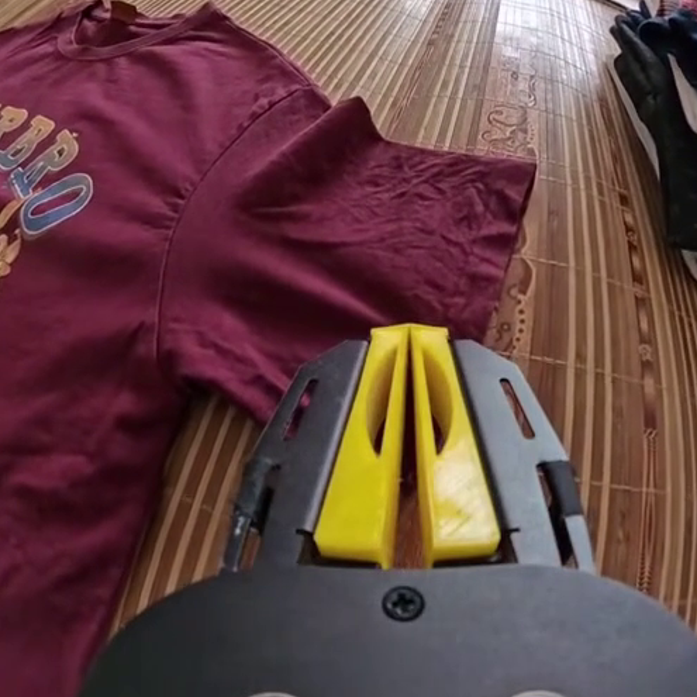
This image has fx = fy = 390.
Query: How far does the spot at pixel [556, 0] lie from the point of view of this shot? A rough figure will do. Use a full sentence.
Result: Along the camera's viewing axis, the spot at pixel [556, 0] is 48 centimetres out.
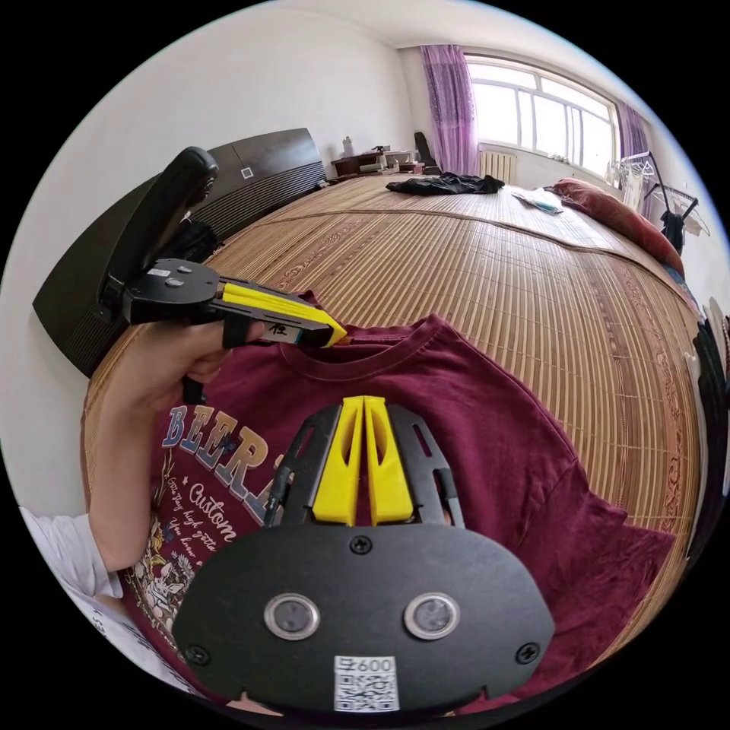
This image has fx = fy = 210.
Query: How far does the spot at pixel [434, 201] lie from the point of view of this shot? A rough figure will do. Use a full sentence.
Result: Along the camera's viewing axis, the spot at pixel [434, 201] is 65 centimetres out.
